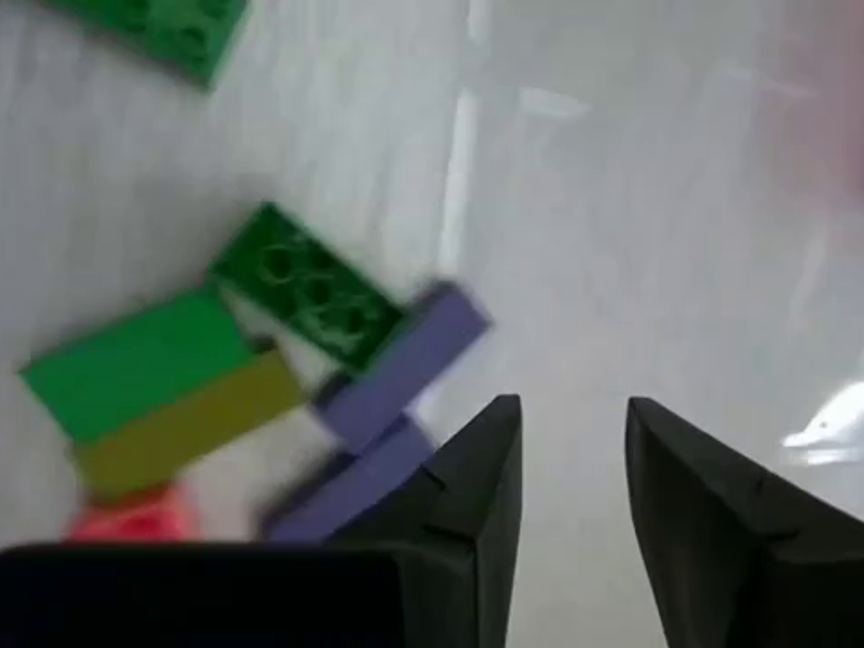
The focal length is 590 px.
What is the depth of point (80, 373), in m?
0.18
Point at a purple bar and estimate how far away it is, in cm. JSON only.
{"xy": [404, 364], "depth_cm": 22.8}
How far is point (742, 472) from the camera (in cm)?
7.3
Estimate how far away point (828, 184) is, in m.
0.33
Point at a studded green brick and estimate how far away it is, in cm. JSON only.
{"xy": [301, 285], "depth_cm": 20.3}
